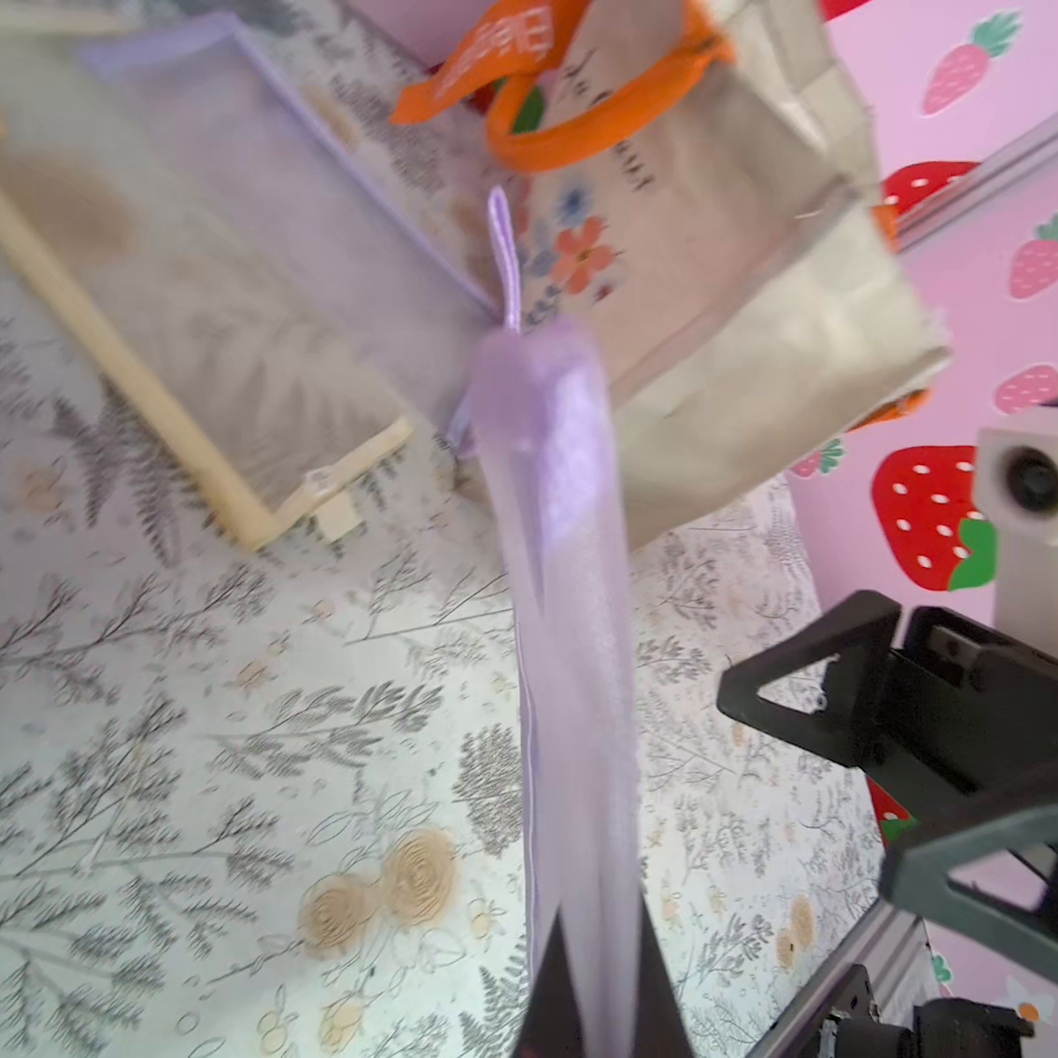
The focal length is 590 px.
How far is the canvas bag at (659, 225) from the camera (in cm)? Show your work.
Actual size ≈ 17.7 cm
Edges: (524, 302), (810, 141)
Apparent size = sqrt((810 - 524)^2 + (302 - 141)^2) = 328 px
Depth = focal length * actual size / apparent size = 590 * 17.7 / 328 = 31.8 cm
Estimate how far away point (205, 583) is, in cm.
24.7
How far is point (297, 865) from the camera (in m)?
0.241
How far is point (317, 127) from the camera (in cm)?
35.4
